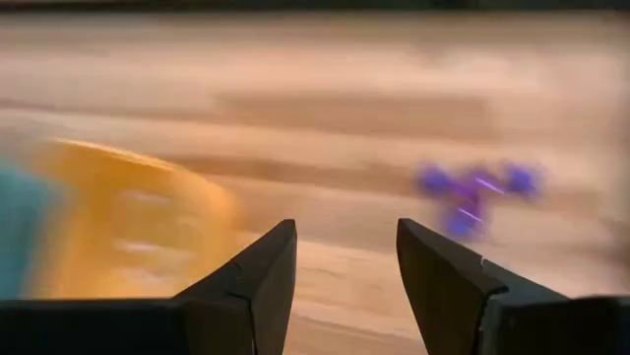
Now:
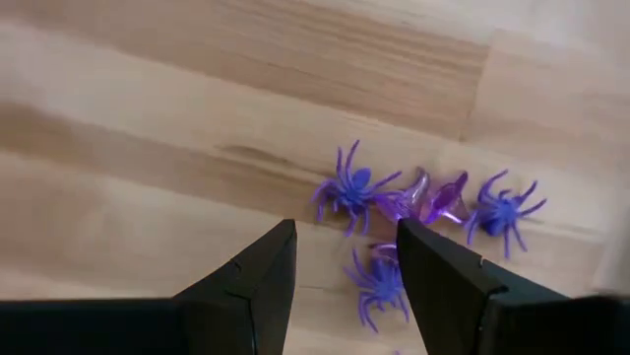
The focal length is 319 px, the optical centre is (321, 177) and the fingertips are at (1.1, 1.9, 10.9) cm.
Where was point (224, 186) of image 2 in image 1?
[365, 183]
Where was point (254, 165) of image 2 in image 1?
[378, 171]
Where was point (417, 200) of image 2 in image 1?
[473, 182]
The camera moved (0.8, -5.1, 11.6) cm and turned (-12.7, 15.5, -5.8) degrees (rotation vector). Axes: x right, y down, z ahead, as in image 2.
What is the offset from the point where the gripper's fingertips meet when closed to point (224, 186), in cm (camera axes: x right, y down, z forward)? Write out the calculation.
In image 1: (365, 183)
Lens distortion: small
Without the rotation = (365, 183) rotated by (12.7, -15.5, 5.8) degrees = (281, 111)
Shift in y = 111 - 186 = -75 px
Pixels from centre = 111 - 177 = -66 px
Depth = (focal length * move down - pixels from centre * move ahead) / shift = (319 * (-5.1) - (-66) * 11.6) / (-75) = (-1626.9 - (-765.6)) / (-75) = -861.3 / (-75) = 11.5 cm
Right of the camera = (x - centre x) * depth / focal length = (224 - 321) * 11.5 / 319 = -3.5 cm
Down from the camera = (y - centre y) * depth / focal length = (186 - 177) * 11.5 / 319 = 0.3 cm
Offset = (right, down, depth) - fingertips = (-3.5, 0.3, 11.5) - (1.1, 1.9, 10.9) = (-4.6, -1.6, 0.6) cm
Between the fingers? maybe
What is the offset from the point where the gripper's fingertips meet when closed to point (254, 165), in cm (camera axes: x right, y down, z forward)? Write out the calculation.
In image 1: (378, 171)
Lens distortion: small
Without the rotation = (378, 171) rotated by (12.7, -15.5, 5.8) degrees = (295, 101)
Shift in y = 101 - 165 = -64 px
Pixels from centre = 101 - 177 = -76 px
Depth = (focal length * move down - pixels from centre * move ahead) / shift = (319 * (-5.1) - (-76) * 11.6) / (-64) = (-1626.9 - (-881.6)) / (-64) = -745.3 / (-64) = 11.6 cm
Right of the camera = (x - centre x) * depth / focal length = (254 - 321) * 11.6 / 319 = -2.4 cm
Down from the camera = (y - centre y) * depth / focal length = (165 - 177) * 11.6 / 319 = -0.4 cm
Offset = (right, down, depth) - fingertips = (-2.4, -0.4, 11.6) - (1.1, 1.9, 10.9) = (-3.5, -2.3, 0.7) cm
Between the fingers? no
